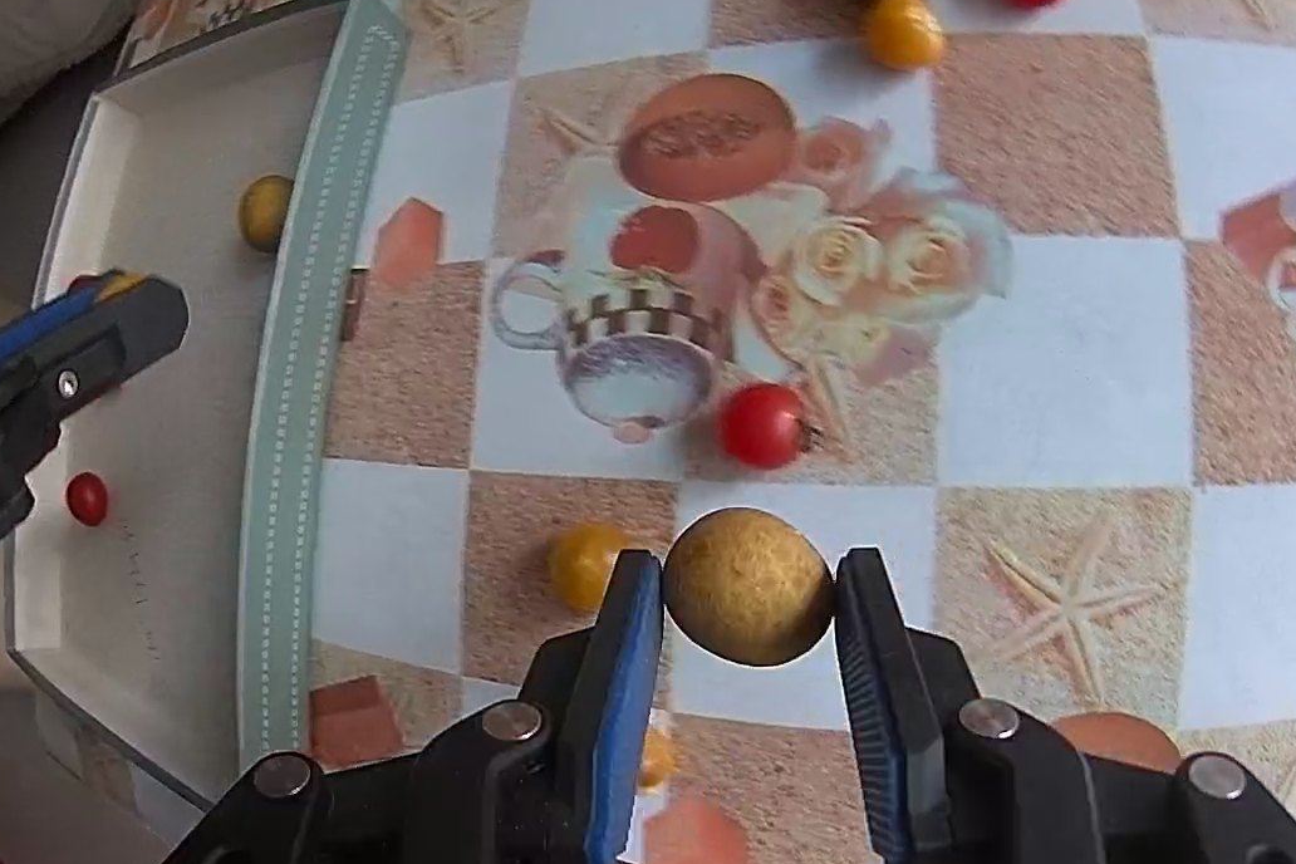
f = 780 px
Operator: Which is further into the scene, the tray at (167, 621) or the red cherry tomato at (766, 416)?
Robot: The tray lies farther out.
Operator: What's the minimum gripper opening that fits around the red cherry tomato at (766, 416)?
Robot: Best guess: 20 mm.
